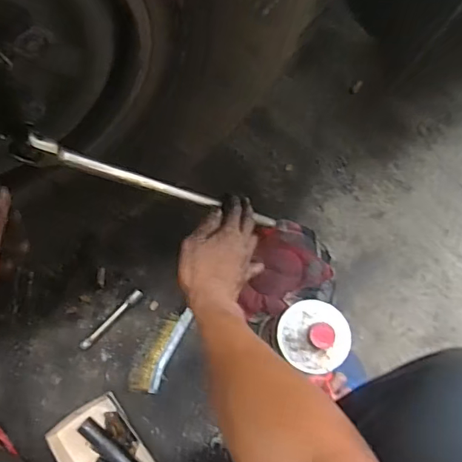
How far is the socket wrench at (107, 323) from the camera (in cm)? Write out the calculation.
Edge pixels: (81, 349), (141, 291)
Physical size parallel to the image plane ≈ 13.2 cm
Apparent size = √((141 − 81)² + (349 − 291)²) = 83 px
Focal length ≈ 480 px
Distance from the camera = focal length × physical size / apparent size = 480 × 13.2 / 83 = 76.3 cm
